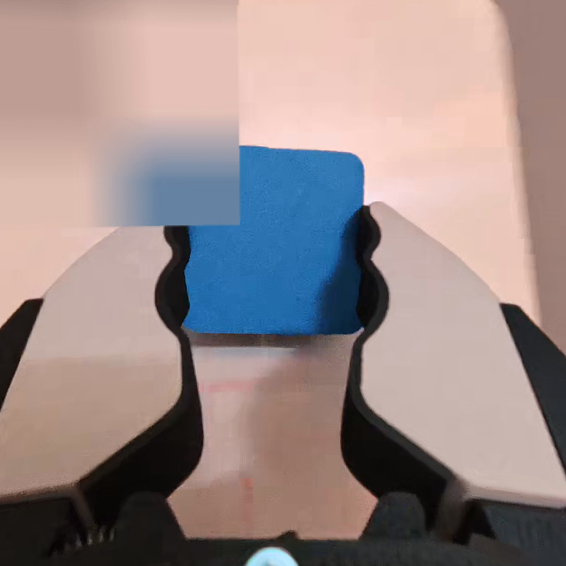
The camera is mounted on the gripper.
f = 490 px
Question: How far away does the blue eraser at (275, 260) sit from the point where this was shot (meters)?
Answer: 0.131

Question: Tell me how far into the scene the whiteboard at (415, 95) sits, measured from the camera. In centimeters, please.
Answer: 16.1

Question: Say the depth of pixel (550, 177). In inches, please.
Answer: 6.5

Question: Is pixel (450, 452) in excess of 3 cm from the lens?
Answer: yes

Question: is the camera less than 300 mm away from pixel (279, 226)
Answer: yes

